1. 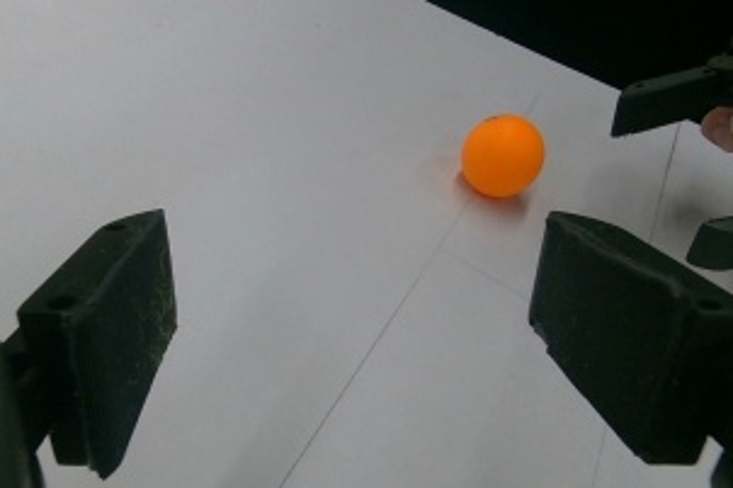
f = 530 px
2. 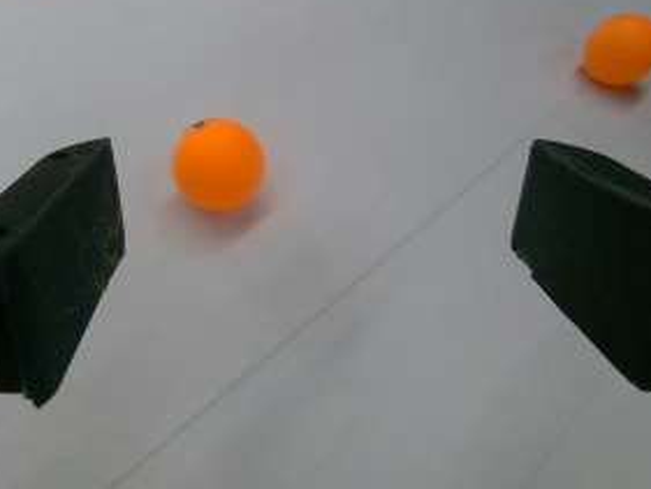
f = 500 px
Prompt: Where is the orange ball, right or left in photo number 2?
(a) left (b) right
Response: a

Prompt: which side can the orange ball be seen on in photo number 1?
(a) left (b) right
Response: b

